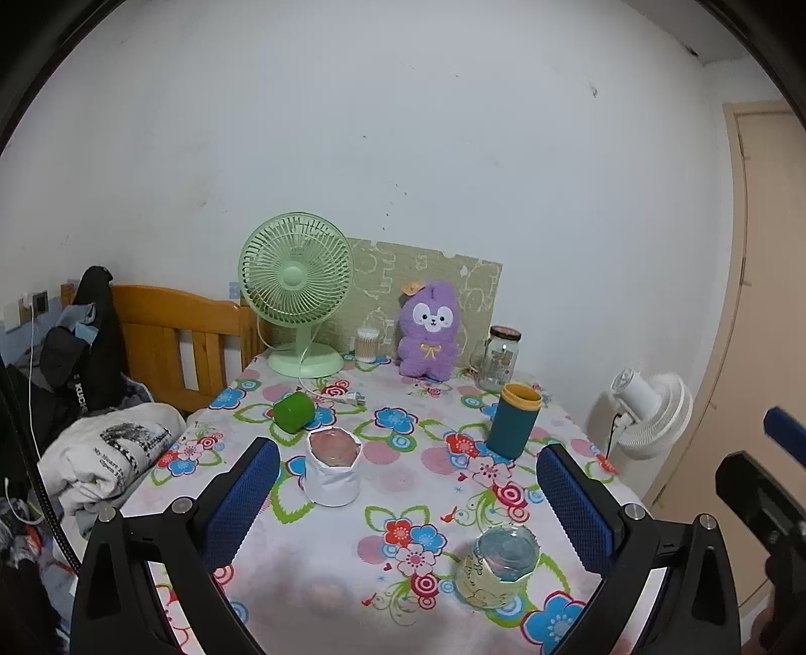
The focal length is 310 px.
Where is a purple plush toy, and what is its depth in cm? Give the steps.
Location: (429, 315)
Edges: (427, 376), (430, 283)
Apparent span = sqrt((430 - 427)^2 + (376 - 283)^2) = 93 px
Actual span ≈ 22.3 cm
Distance = focal length * actual span / apparent span = 310 * 22.3 / 93 = 74.3 cm
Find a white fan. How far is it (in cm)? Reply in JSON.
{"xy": [659, 403], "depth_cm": 68.0}
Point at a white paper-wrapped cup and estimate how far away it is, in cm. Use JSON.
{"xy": [328, 485], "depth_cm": 31.0}
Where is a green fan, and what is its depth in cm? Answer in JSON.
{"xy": [295, 269], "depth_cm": 50.9}
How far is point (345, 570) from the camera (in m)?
0.25
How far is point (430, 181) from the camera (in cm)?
67.0
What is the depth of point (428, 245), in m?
0.72
